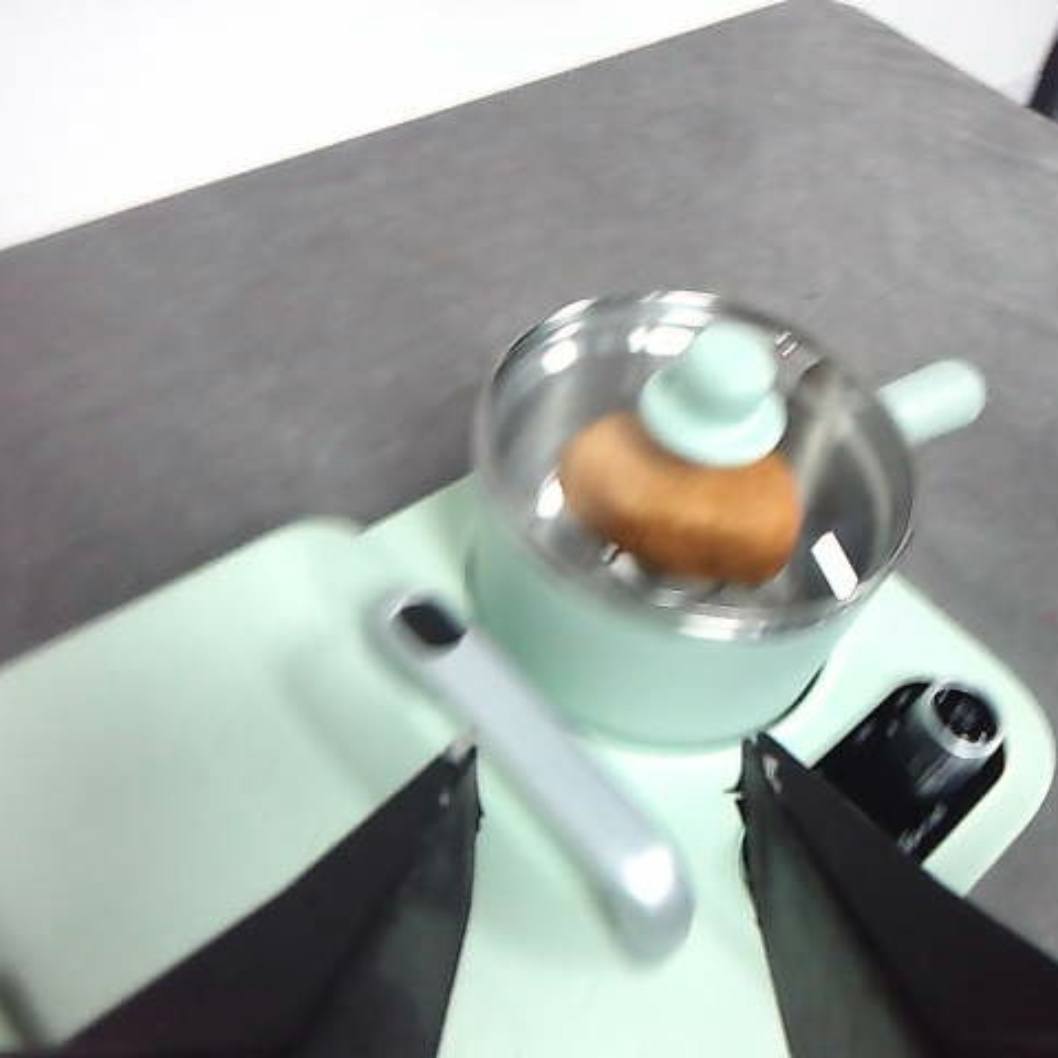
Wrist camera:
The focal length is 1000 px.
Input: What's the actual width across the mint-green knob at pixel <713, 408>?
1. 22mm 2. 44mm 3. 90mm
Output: 2. 44mm
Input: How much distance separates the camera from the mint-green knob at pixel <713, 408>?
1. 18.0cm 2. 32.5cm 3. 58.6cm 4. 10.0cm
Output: 2. 32.5cm
